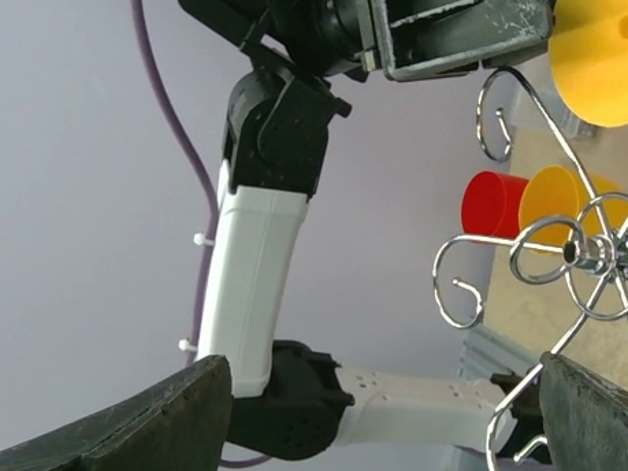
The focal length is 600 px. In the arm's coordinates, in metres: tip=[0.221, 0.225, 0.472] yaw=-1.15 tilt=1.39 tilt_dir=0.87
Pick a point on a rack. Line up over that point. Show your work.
Rack: pixel (606, 253)
Spot straight below the gripper: right of the image
Offset right in the image ≈ -0.047 m
Offset up in the image ≈ 0.057 m
Image right, in the arm's axes = (cos(yaw), sin(yaw)) = (cos(-1.15), sin(-1.15)) = (0.408, -0.913)
Image up, in the arm's axes = (-sin(yaw), cos(yaw)) = (0.913, 0.408)
Move = offset right × image right + offset up × image up = -0.047 × (0.408, -0.913) + 0.057 × (0.913, 0.408) = (0.033, 0.066) m
New position = tip + move = (0.221, 0.225) + (0.033, 0.066) = (0.254, 0.291) m
Length of the move = √(0.033² + 0.066²) = 0.074 m
Lined up before the move (within 0.02 m)? 0.074 ≥ 0.02, so no
